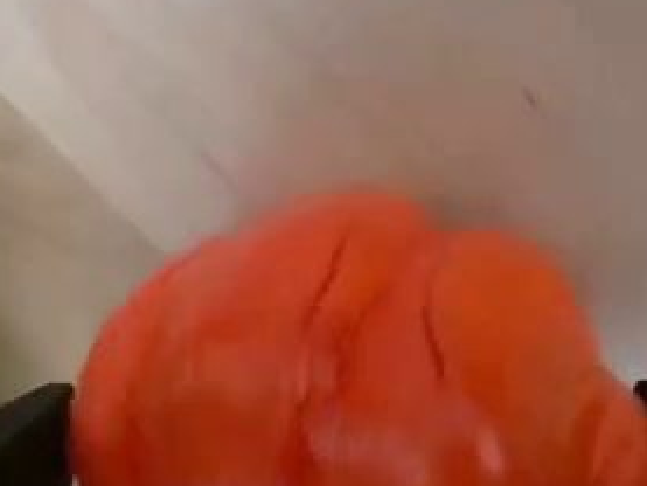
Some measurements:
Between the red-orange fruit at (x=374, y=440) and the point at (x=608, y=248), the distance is 5 centimeters.
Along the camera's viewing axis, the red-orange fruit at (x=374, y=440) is 8 centimeters out.
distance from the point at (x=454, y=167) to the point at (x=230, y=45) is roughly 4 centimeters
